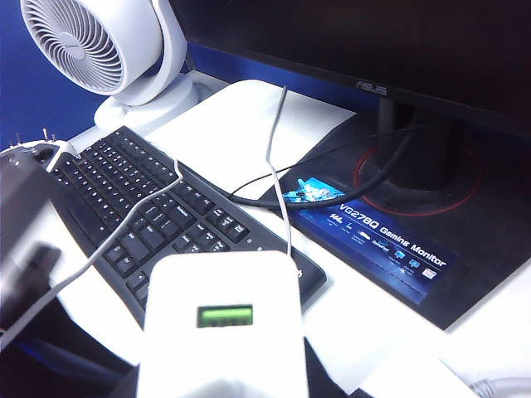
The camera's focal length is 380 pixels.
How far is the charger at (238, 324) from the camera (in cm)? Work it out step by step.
Physical size ≈ 3.5 cm
Opposite edges: (144, 324), (299, 324)
Size in pixels = 299 - 144 = 155 px
Distance = focal length · physical size / size in pixels = 380 · 3.5 / 155 = 8.6 cm
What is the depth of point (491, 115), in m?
0.24
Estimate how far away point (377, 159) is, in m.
0.42
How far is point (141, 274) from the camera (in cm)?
38.6
